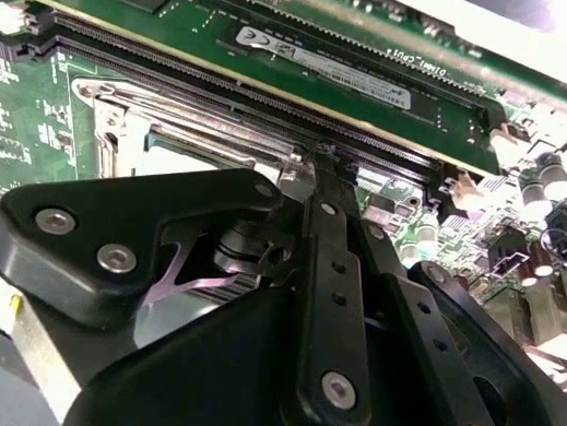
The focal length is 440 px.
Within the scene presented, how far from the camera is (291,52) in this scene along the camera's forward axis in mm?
110

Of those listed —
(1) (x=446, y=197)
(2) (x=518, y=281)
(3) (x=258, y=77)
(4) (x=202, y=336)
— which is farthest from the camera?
(2) (x=518, y=281)

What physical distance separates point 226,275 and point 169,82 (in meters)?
0.070

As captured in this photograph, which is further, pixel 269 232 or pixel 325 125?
pixel 325 125

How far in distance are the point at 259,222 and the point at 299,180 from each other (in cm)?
3.6

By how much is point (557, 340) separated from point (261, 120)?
5.26 inches

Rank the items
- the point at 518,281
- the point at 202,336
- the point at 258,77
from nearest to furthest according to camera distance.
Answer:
the point at 202,336 → the point at 258,77 → the point at 518,281

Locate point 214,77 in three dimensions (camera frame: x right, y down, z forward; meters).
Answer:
(-0.021, -0.042, 0.135)

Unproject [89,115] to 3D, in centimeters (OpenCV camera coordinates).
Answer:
(-7.4, -3.7, 16.4)

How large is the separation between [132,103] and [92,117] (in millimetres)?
25

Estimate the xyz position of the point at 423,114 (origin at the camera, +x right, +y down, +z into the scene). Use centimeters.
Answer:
(3.6, -2.6, 11.1)

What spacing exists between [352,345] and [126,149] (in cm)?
12.4

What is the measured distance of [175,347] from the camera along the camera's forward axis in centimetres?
6.6

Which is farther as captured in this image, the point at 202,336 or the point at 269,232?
the point at 269,232

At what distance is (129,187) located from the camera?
92 mm

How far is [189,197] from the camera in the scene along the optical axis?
9.8cm

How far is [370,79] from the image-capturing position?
11.5 cm

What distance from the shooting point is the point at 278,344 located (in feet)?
0.247

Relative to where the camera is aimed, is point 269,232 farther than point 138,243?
Yes

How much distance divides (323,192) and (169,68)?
6.5 centimetres

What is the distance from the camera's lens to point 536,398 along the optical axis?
0.085 m

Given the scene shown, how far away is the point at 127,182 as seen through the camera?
91mm

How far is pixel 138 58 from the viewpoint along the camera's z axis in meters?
0.140
